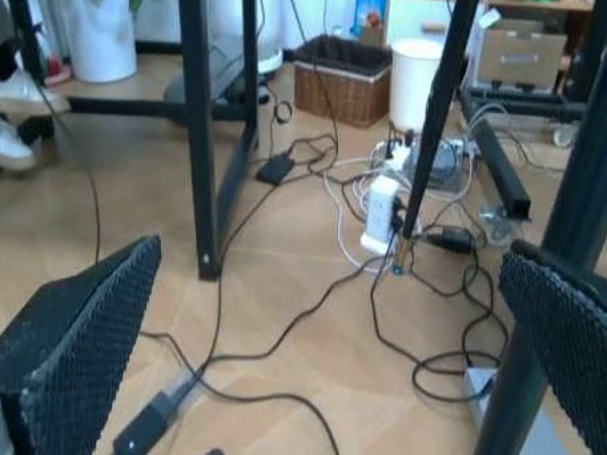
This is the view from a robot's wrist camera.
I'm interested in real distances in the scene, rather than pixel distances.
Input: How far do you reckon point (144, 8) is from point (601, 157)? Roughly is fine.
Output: 2.7 metres
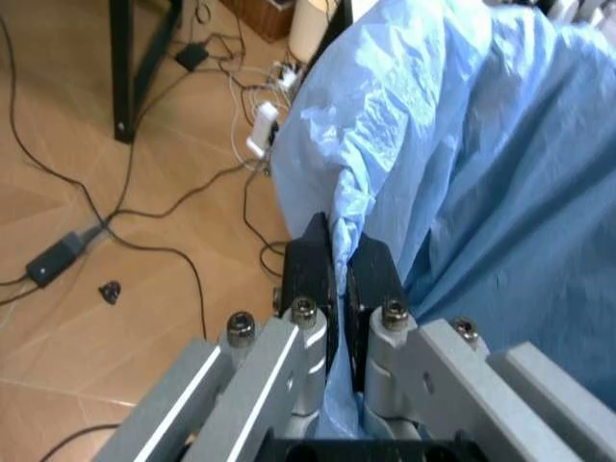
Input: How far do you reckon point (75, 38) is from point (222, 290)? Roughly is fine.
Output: 1.0 metres
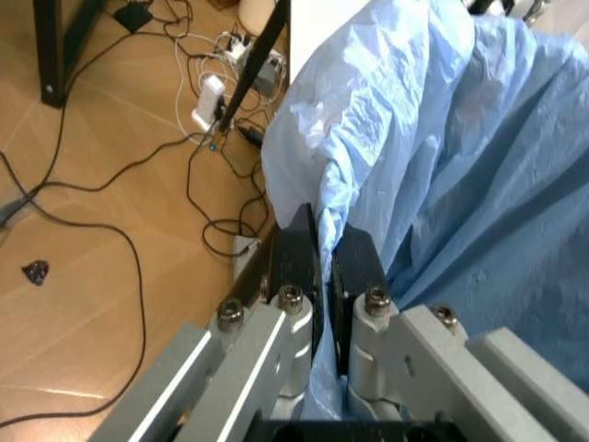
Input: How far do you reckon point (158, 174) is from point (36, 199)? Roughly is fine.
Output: 0.3 metres
